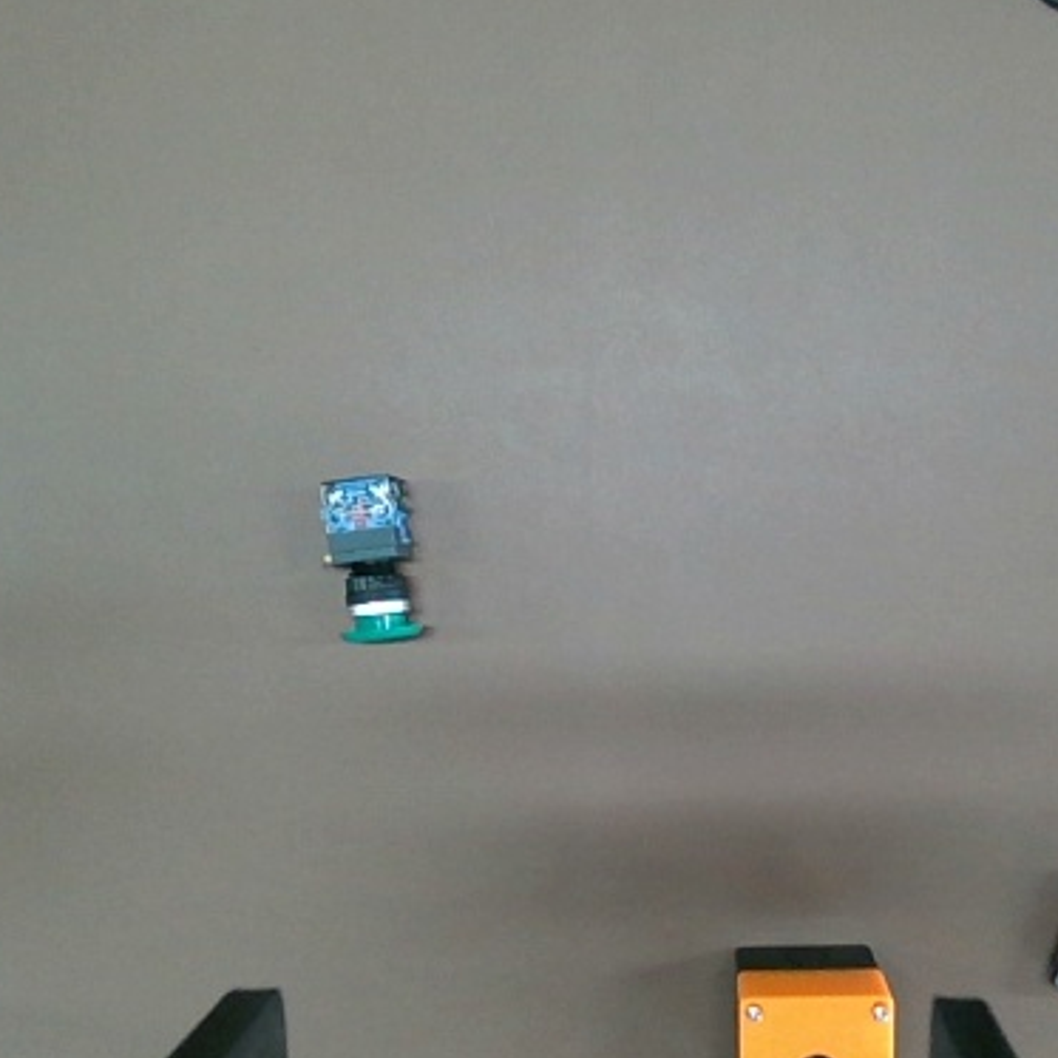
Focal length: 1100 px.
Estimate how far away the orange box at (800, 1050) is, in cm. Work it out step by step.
Real span ~ 7.2 cm
Edges: (738, 1050), (894, 1050)
Apparent span = 894 - 738 = 156 px
Depth = focal length * real span / apparent span = 1100 * 7.2 / 156 = 50.8 cm
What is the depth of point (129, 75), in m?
0.52
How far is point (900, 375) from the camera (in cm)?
53.7
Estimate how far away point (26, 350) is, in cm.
53.5
